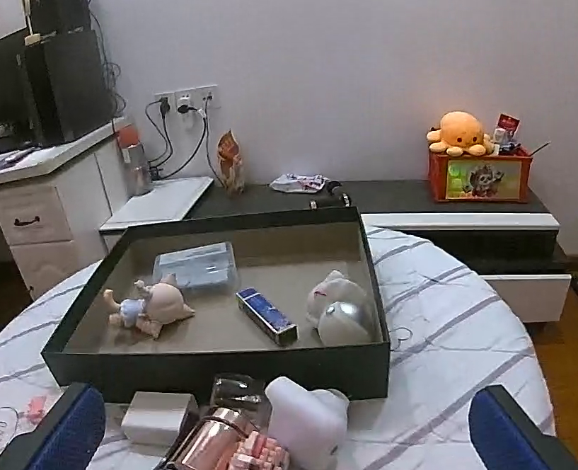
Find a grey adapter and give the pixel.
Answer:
[159,417]

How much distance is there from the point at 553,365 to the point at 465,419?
3.756 feet

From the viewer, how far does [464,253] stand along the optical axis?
1.24m

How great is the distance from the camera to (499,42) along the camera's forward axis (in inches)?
49.83

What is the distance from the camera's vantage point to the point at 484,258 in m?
1.23

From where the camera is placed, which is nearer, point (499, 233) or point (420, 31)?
point (499, 233)

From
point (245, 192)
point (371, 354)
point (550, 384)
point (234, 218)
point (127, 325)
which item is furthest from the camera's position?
point (245, 192)

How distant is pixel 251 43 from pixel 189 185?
22.38 inches

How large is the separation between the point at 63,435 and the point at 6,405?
13.46 inches

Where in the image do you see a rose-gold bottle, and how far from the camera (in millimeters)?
[215,438], 249 millimeters

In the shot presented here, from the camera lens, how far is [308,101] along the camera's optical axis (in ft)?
4.84

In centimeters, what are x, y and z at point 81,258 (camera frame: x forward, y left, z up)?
(127.2, 65.5, -6.7)

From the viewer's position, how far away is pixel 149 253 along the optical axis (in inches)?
20.34

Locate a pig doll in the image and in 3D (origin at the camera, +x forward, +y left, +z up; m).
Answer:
(153, 308), at (0.395, 0.128, -0.068)

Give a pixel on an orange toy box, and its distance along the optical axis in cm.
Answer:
[475,173], 127.7 cm

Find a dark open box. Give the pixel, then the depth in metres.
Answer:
[215, 377], 0.293 metres

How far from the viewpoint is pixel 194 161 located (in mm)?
1625

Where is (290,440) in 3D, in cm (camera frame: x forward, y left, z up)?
(25.4, -0.1, -12.9)

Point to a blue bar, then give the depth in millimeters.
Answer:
(266,316), 390 millimeters

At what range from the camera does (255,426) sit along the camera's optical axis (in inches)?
10.73

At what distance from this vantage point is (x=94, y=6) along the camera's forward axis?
4.515 feet

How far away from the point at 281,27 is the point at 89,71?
68.5 centimetres

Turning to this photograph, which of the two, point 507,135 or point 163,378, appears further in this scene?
point 507,135
